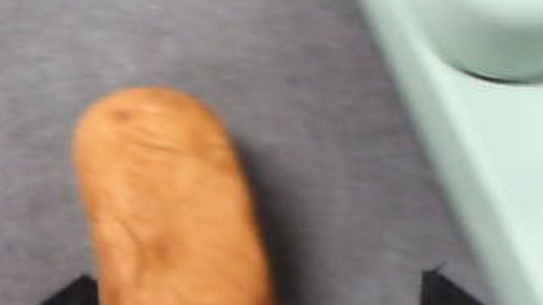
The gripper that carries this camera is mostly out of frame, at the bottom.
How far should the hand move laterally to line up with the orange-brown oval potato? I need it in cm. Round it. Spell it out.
left: two centimetres
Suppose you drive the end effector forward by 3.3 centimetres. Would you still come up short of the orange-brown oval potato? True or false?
true
